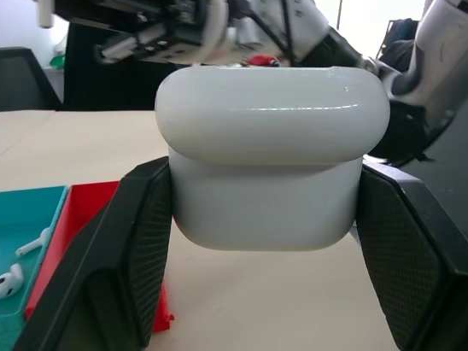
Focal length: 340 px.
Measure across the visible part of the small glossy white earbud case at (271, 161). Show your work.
Actual size ≈ 4.7 cm
Opposite edges: (271, 250), (272, 68)
Size in the image = √((272 - 271)² + (250 - 68)²) = 182 px
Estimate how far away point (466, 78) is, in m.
0.28
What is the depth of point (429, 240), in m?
0.06
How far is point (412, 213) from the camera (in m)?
0.07
